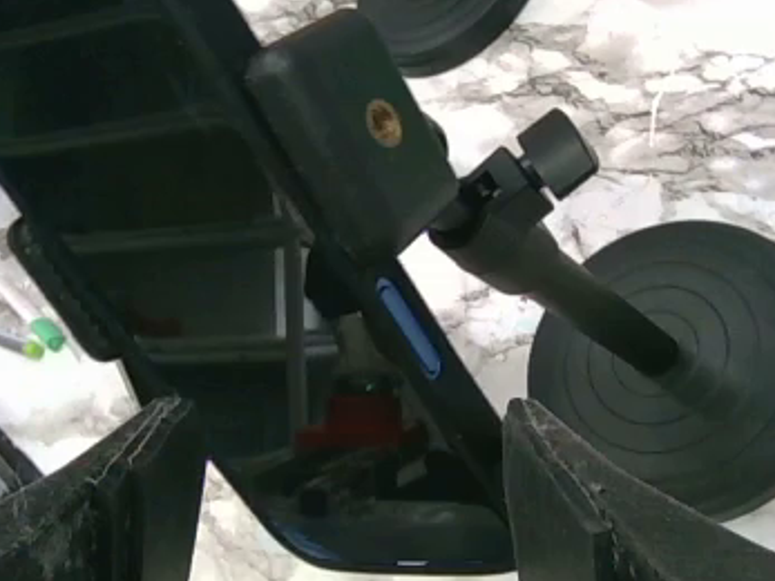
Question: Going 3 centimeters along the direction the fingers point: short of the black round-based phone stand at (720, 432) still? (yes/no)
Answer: Yes

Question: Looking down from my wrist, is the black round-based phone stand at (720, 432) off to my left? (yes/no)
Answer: No

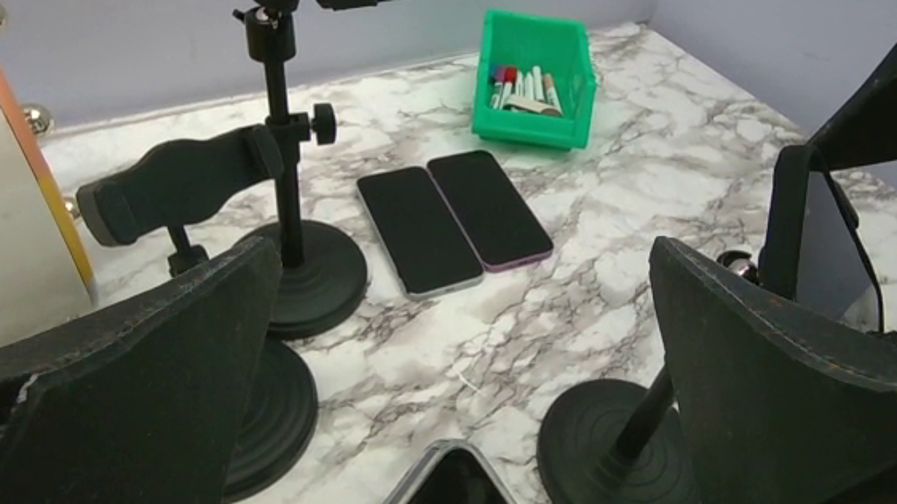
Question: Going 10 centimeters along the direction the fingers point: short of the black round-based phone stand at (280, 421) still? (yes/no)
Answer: No

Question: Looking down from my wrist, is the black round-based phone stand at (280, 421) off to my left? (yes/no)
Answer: Yes

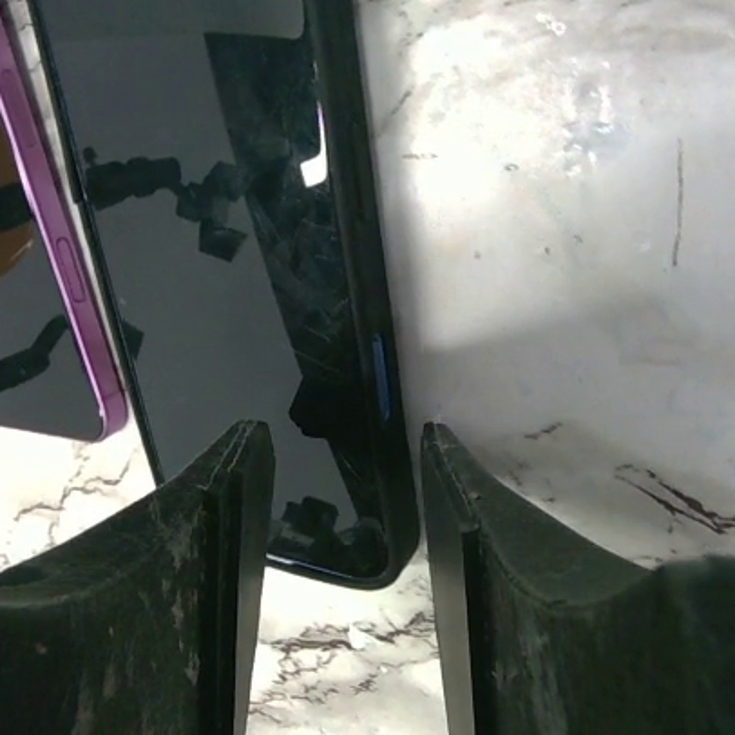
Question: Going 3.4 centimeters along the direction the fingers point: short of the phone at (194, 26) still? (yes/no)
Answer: Yes

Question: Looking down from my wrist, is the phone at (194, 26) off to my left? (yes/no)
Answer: Yes

